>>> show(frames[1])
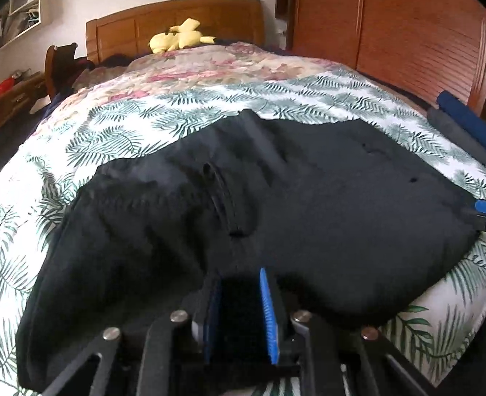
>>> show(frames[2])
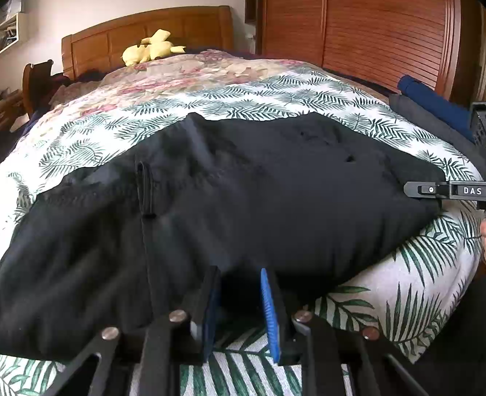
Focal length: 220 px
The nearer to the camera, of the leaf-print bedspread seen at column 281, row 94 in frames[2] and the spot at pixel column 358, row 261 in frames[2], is the spot at pixel column 358, row 261 in frames[2].
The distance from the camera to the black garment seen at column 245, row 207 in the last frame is 16 cm.
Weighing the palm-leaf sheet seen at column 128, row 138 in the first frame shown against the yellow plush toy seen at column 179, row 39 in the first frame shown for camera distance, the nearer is the palm-leaf sheet.
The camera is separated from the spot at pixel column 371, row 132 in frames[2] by 42 cm.
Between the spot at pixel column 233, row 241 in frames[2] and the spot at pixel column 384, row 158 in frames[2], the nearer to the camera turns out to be the spot at pixel column 233, row 241 in frames[2].
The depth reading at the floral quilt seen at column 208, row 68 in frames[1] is 96 cm.
